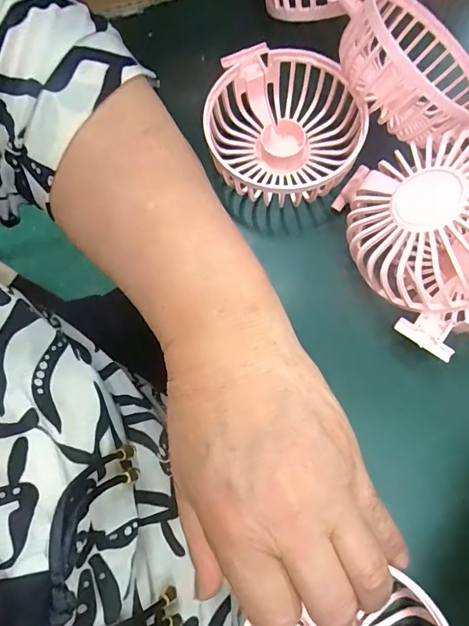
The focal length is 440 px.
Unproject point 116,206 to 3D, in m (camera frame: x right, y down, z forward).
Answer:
(-0.055, -0.050, 0.206)

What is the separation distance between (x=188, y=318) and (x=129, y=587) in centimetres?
15.7

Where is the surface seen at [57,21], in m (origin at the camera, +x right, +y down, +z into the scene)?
(-0.088, -0.145, 0.218)

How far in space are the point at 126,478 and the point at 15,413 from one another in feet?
0.256

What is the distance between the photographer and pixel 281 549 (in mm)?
159

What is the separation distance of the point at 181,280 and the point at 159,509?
18.8cm

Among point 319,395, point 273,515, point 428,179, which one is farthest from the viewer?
point 428,179

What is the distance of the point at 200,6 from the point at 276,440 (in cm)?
30.6

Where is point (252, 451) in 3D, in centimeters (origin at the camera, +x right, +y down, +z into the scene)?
(0.7, 5.3, 16.7)

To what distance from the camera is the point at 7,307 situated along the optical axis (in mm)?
235

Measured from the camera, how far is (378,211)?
0.220 metres

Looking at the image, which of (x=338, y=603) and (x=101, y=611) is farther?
(x=101, y=611)

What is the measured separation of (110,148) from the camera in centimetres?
21.0

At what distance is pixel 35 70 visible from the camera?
0.214m

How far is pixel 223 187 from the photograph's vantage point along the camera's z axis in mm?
275

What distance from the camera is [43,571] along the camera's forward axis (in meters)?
0.187

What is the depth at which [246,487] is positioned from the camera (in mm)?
160

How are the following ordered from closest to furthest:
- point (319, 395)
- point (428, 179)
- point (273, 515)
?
1. point (273, 515)
2. point (319, 395)
3. point (428, 179)

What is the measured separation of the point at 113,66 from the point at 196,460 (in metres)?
0.194

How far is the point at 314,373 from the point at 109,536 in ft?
0.483

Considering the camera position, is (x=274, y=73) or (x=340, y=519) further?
(x=274, y=73)

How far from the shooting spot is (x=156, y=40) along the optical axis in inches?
12.45

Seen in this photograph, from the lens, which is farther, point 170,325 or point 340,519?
point 170,325
